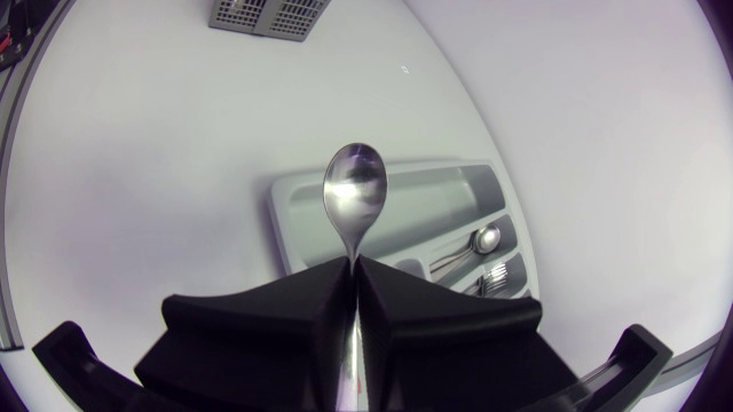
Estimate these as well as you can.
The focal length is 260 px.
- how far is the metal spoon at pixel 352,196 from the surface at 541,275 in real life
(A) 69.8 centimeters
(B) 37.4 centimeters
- (A) 69.8 centimeters
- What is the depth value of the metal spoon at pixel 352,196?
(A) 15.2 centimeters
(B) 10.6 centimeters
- (B) 10.6 centimeters
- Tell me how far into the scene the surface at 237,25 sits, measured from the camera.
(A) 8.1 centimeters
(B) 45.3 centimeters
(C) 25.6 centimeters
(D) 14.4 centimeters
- (C) 25.6 centimeters
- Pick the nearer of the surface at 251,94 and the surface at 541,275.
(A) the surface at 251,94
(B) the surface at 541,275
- (A) the surface at 251,94
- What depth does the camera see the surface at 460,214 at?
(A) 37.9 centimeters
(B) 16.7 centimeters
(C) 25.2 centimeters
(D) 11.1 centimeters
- (A) 37.9 centimeters
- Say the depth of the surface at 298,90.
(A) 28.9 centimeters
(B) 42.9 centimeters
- (A) 28.9 centimeters
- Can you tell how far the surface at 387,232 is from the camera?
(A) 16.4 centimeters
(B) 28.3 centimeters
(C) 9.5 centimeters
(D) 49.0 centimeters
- (B) 28.3 centimeters
